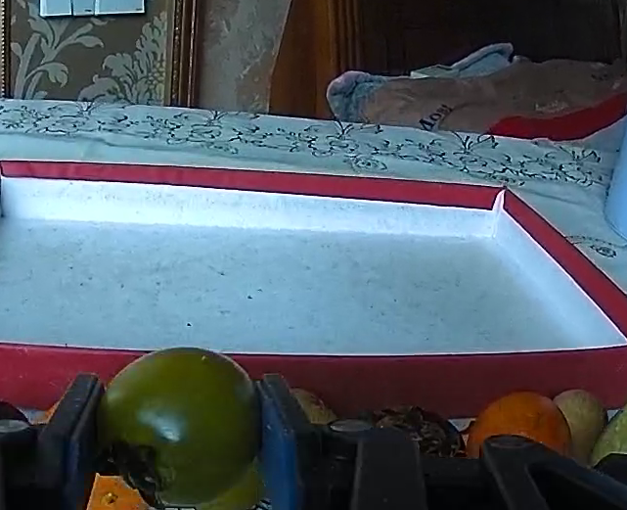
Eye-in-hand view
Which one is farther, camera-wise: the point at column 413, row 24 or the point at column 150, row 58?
The point at column 413, row 24
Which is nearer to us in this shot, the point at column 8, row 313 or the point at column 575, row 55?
The point at column 8, row 313
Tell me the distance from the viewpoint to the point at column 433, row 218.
~0.45 meters
